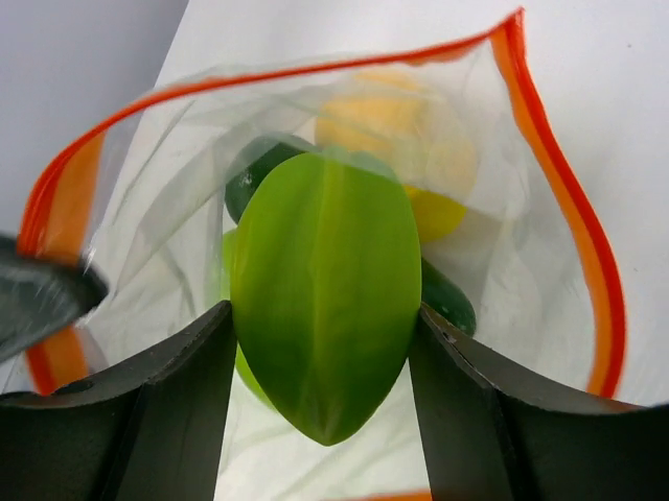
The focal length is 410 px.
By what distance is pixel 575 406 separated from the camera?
0.202 feet

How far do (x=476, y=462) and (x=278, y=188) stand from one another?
89mm

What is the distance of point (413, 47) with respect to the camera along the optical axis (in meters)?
0.314

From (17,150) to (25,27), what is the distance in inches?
5.92

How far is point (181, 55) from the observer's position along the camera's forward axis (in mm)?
527

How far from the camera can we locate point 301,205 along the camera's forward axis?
122mm

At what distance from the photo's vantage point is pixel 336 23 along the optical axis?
0.370 m

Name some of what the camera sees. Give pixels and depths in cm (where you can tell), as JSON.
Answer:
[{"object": "clear bag", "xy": [158, 209]}, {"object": "light-green plastic fruit", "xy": [325, 293], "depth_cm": 11.7}]

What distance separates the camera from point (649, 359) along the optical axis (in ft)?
0.640

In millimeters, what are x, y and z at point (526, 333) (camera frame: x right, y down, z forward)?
(108, 45, 229)

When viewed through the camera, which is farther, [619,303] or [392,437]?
[392,437]

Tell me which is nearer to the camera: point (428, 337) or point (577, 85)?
point (428, 337)

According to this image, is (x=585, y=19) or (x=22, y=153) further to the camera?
(x=22, y=153)

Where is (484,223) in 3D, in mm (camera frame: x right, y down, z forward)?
(94, -19, 255)

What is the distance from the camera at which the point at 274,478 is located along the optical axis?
1.018 feet

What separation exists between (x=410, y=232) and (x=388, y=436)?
0.184 m

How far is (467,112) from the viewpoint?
0.880 ft

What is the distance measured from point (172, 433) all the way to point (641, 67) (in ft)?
0.924
